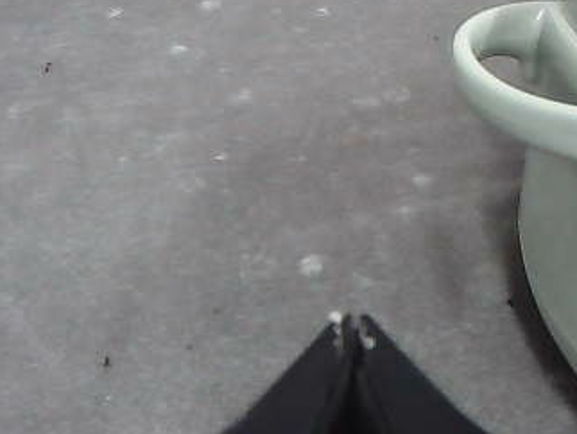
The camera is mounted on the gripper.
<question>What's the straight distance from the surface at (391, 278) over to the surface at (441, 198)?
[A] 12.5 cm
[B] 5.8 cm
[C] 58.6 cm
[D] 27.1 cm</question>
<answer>B</answer>
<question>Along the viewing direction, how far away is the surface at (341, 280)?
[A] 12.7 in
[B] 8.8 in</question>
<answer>A</answer>
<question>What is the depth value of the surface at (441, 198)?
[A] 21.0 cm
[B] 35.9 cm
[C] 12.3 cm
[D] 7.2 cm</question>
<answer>B</answer>
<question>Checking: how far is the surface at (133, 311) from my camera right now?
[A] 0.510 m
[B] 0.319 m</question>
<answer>B</answer>
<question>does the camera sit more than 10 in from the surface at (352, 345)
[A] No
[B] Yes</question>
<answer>A</answer>
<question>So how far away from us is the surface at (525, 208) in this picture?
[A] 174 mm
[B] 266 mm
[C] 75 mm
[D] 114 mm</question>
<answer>B</answer>
